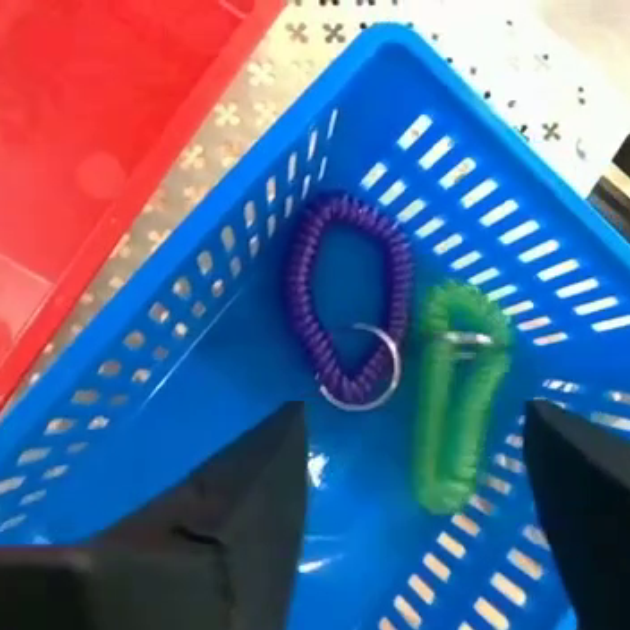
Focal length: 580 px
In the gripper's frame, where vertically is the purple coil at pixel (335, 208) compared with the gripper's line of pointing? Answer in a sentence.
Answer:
You need 29 mm up.
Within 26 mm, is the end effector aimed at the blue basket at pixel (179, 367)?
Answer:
no
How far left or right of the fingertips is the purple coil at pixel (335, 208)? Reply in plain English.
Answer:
21 mm to the left to line up with the purple coil at pixel (335, 208).
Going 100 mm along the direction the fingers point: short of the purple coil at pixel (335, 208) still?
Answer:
no
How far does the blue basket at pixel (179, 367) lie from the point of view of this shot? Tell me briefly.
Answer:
Roughly 149 mm.
